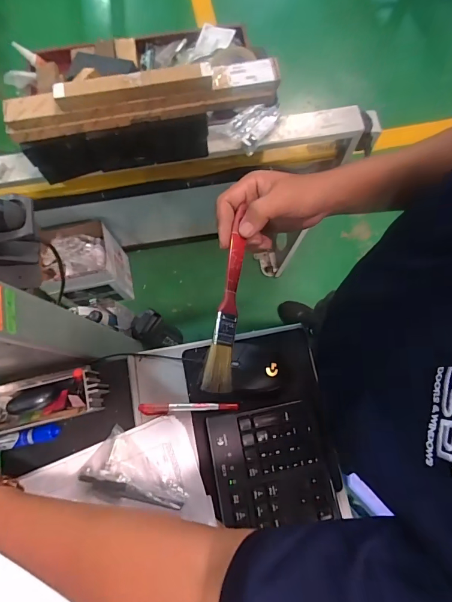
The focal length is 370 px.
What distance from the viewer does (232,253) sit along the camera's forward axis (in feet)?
1.261

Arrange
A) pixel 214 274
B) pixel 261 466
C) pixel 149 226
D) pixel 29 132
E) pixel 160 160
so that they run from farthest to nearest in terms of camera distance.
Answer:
pixel 214 274 → pixel 149 226 → pixel 160 160 → pixel 29 132 → pixel 261 466

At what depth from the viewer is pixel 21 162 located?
98.3cm

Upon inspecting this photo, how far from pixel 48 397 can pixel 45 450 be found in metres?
0.078

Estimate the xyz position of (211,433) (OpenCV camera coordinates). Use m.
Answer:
(-0.019, 0.172, 0.478)

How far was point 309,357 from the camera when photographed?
1.702ft

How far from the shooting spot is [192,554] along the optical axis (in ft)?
0.933

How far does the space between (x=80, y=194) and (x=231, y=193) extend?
34.34 inches

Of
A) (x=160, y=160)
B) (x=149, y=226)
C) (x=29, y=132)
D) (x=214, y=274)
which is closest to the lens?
(x=29, y=132)

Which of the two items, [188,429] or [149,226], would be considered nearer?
[188,429]

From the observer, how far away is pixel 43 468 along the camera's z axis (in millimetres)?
480

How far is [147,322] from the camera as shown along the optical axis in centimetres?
73.5

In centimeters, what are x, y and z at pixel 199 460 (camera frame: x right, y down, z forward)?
(-3.4, 20.8, 47.7)

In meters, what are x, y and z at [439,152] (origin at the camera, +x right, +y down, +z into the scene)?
(0.257, -0.179, 0.439)

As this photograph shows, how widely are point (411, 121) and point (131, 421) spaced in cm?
264.6

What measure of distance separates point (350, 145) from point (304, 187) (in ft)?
2.612

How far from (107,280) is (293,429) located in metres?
1.087

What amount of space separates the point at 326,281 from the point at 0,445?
1473 mm

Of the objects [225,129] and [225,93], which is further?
[225,129]

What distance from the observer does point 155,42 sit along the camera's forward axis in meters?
1.127

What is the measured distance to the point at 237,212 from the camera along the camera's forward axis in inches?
15.71

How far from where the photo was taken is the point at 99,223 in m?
1.368
